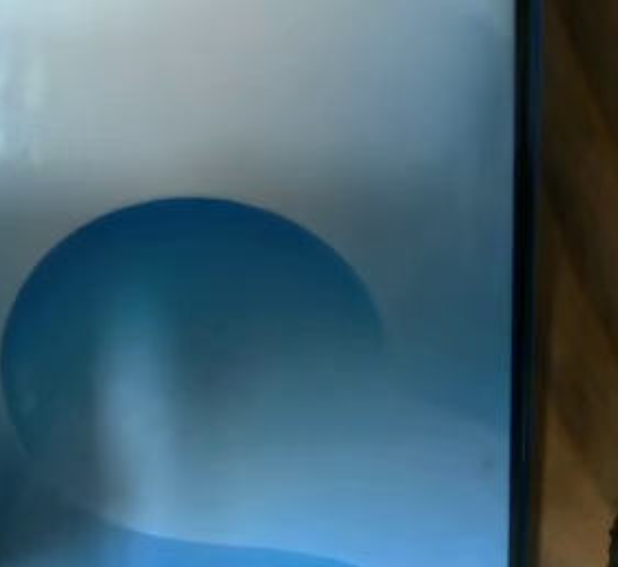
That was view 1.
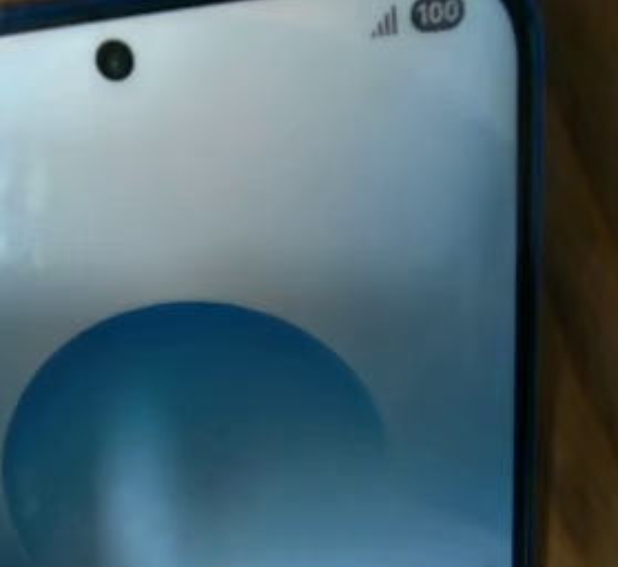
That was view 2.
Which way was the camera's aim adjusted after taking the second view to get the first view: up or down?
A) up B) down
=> B) down
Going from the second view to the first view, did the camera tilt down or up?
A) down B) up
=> A) down
